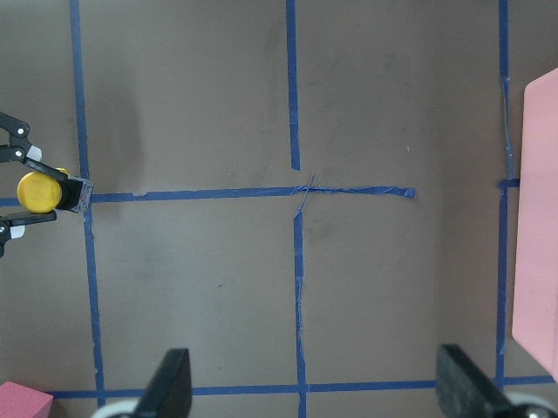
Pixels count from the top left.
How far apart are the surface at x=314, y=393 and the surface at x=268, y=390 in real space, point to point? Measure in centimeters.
5.5
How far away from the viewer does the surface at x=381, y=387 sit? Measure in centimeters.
48.2
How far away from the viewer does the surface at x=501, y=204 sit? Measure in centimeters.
46.1
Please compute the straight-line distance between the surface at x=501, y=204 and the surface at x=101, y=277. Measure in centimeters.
47.1
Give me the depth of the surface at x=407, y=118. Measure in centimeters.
45.4
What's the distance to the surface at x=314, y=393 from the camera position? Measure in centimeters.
48.4
